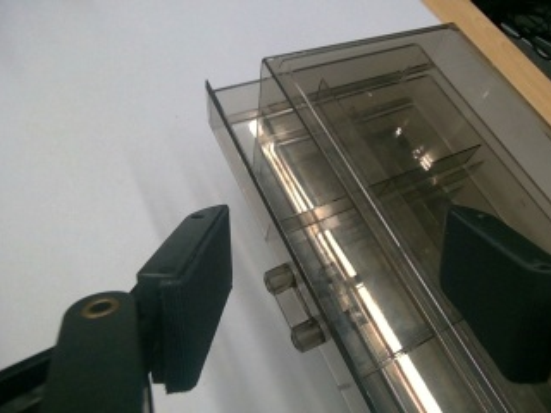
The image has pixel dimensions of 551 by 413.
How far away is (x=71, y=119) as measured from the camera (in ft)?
0.944

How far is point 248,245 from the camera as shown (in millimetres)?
254

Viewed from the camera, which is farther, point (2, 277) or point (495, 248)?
point (2, 277)

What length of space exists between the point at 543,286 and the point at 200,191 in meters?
0.230

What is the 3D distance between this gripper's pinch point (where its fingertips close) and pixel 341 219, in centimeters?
6.3

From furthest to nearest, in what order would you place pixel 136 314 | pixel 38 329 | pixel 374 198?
1. pixel 38 329
2. pixel 374 198
3. pixel 136 314

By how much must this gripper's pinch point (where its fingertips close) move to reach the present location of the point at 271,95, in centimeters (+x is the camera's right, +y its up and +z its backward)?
(-2.0, 6.5, -8.6)

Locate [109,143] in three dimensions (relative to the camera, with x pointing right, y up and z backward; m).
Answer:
(-0.120, 0.046, -0.281)

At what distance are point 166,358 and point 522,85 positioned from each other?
0.437 meters

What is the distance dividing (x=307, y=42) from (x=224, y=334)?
10.91 inches

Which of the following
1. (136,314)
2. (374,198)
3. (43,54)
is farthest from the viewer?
(43,54)

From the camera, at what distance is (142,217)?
0.840ft

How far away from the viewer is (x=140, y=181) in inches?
10.57

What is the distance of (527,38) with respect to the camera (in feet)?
4.878

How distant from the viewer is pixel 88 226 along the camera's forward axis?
0.250 meters

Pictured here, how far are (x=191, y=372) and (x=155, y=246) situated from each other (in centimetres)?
18.2

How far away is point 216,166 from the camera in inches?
11.06

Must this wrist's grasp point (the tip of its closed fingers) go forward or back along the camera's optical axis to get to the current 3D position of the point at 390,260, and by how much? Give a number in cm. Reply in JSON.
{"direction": "forward", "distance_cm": 3.9}

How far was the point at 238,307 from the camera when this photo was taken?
233 millimetres

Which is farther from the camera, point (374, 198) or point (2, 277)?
point (2, 277)

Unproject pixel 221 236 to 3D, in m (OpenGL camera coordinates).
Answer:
(-0.013, -0.007, -0.092)

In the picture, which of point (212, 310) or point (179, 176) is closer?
point (212, 310)

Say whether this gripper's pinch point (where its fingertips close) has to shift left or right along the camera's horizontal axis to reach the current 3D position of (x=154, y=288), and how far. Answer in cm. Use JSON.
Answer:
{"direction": "left", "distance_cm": 4.0}

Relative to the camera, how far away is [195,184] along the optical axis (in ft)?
0.892

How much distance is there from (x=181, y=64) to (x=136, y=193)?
130mm

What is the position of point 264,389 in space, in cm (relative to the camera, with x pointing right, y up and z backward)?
(-0.6, -10.4, -21.3)

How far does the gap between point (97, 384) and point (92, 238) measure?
0.215 meters
